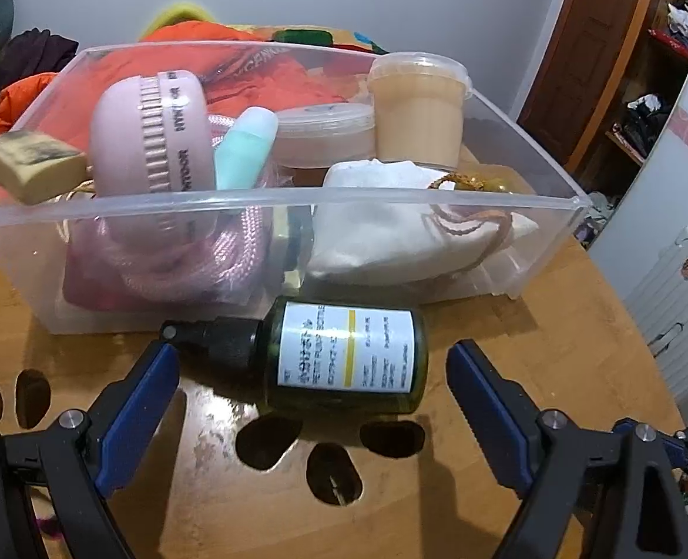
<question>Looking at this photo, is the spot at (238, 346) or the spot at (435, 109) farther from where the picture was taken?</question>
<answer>The spot at (435, 109)</answer>
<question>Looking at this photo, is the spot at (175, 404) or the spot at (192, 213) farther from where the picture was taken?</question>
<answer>The spot at (175, 404)</answer>
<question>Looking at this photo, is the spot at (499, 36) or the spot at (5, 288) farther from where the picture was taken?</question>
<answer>The spot at (499, 36)</answer>
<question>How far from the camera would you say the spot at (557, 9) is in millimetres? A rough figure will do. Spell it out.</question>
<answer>One thousand five hundred fifteen millimetres</answer>
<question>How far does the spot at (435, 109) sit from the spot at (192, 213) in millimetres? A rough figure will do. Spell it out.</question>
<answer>One hundred fifty-six millimetres</answer>
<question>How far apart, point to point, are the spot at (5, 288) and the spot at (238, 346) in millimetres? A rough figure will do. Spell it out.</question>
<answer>One hundred thirty-two millimetres</answer>
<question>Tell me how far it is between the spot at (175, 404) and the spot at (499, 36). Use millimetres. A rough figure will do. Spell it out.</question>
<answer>Two thousand four hundred thirty-four millimetres</answer>
